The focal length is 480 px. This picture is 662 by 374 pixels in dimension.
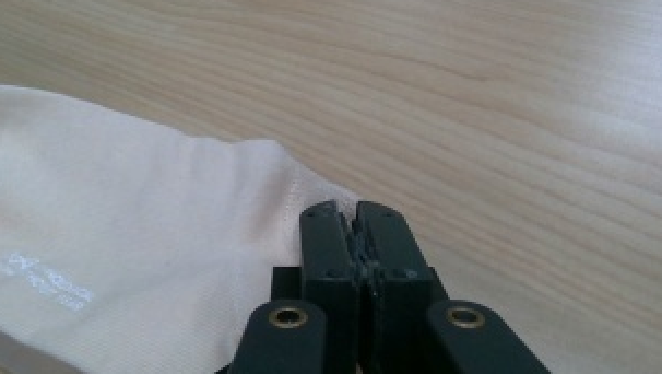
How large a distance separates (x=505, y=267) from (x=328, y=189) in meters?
0.063

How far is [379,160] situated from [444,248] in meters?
0.043

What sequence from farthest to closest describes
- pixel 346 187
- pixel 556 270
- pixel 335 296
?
pixel 346 187, pixel 556 270, pixel 335 296

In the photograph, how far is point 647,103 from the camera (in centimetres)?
19.1

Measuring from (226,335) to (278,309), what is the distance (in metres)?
0.042

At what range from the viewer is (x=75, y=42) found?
0.798 ft

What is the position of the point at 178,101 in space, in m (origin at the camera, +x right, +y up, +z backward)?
(-0.068, 0.038, -0.210)

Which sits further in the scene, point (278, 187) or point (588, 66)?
point (588, 66)

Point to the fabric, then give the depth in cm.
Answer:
(261,204), 14.2 cm

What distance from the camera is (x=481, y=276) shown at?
151 millimetres

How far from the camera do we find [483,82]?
205mm

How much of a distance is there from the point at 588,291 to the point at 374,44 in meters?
0.138

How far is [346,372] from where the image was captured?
0.078m

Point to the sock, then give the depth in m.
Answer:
[99,239], 0.151 m

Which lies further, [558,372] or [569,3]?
[569,3]

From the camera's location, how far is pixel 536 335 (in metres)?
0.139

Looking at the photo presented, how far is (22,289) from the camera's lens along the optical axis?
0.439 ft

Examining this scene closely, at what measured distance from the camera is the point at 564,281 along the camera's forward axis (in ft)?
0.487

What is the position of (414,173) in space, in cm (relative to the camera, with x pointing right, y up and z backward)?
(3.1, 0.5, -17.8)
